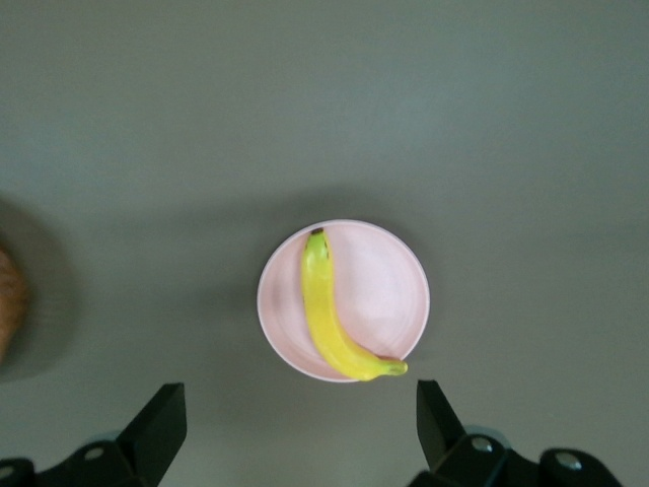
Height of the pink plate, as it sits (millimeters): 20
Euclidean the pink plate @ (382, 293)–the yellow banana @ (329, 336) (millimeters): 80
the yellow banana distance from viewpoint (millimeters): 452
